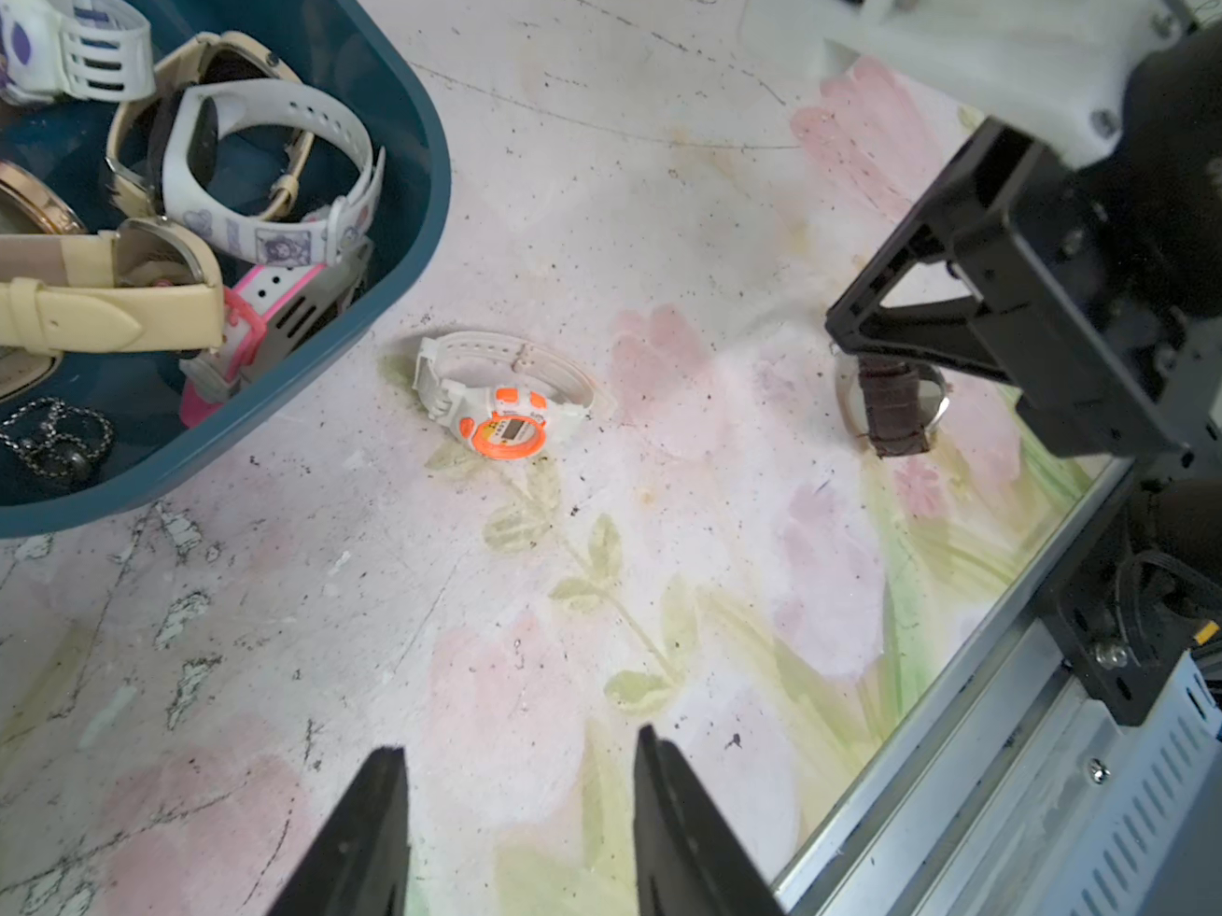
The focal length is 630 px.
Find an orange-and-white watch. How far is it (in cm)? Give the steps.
Position in the image: (508, 419)
Edges: (417, 364), (578, 427)
Apparent size = sqrt((578 - 417)^2 + (427 - 364)^2) = 173 px
True size ≈ 5.9 cm
Depth = focal length * true size / apparent size = 630 * 5.9 / 173 = 21.5 cm
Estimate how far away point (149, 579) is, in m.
0.189
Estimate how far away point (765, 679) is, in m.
0.250
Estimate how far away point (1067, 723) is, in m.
0.293
